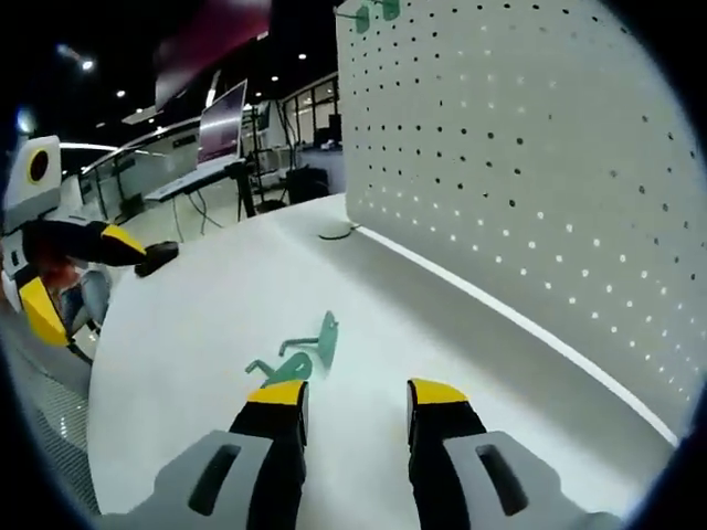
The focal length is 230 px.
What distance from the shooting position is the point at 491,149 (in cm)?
14.4

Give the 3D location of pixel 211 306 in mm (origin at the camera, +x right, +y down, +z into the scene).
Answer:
(-156, 35, 213)

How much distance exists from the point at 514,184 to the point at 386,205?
16.2 cm

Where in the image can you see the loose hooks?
[297,353]

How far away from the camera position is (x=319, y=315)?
0.203 metres

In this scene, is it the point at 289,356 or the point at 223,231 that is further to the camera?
the point at 223,231

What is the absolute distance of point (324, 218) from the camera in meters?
0.406

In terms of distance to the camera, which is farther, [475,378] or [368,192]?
[368,192]

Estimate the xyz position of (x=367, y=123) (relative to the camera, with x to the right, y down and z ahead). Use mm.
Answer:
(12, -184, 242)

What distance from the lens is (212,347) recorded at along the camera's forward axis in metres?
0.167

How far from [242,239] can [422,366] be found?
33.6 cm

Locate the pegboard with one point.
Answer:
(529, 166)

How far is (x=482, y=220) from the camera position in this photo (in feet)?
0.590

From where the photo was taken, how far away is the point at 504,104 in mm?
114

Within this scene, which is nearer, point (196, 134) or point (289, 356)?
point (289, 356)

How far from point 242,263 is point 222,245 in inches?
3.58

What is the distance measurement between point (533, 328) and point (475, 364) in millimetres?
79

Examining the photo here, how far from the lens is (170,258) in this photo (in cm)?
30.6

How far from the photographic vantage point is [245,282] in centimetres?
24.9
